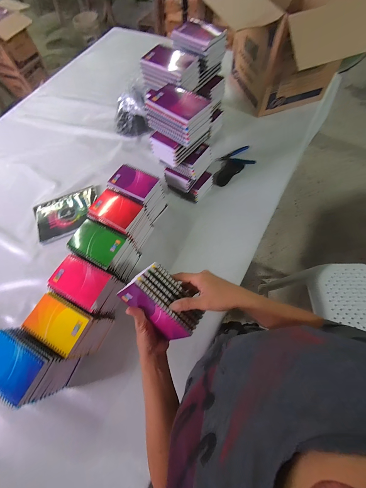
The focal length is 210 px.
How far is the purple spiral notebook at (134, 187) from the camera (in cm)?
59.1
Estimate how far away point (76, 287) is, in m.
0.482
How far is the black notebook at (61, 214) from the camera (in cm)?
71.6
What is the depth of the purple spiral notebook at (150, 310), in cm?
35.5
